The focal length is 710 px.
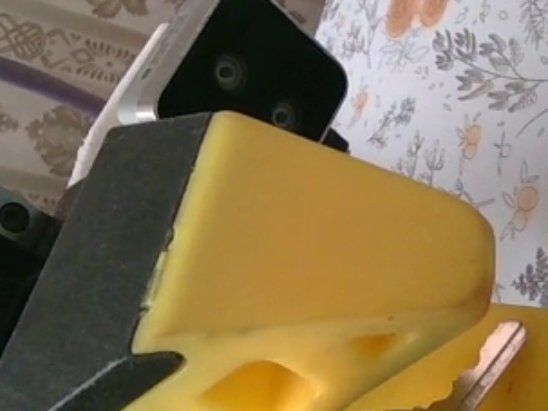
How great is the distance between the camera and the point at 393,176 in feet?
0.280

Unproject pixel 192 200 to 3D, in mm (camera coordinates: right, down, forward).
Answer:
(-9, -1, 84)

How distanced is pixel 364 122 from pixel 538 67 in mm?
169

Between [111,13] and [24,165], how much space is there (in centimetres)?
14.8

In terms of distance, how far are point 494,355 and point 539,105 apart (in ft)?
0.711

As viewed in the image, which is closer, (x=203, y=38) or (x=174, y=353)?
(x=174, y=353)

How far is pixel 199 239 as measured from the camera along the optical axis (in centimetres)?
8.0

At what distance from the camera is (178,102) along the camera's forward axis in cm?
15.9

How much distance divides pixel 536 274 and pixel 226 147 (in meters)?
0.226

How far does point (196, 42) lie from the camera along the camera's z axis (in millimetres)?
161

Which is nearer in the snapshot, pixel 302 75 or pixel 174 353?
pixel 174 353

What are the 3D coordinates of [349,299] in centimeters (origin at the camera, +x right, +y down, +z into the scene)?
(0.8, 1.0, 7.6)

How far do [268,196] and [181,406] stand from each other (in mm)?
25

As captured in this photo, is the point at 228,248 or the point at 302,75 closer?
the point at 228,248

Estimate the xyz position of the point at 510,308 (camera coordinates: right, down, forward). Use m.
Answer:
(0.038, 0.017, 0.111)

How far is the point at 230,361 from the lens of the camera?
0.251 feet

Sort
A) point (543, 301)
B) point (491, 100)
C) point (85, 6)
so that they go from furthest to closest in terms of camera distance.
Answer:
point (85, 6), point (491, 100), point (543, 301)

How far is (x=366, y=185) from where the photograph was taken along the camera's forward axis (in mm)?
84

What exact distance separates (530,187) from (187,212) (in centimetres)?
24.3

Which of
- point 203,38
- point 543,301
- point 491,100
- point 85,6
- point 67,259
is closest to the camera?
point 67,259

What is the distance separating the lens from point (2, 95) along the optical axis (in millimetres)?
607

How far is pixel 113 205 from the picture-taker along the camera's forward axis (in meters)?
0.098

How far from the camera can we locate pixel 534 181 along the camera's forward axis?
292mm
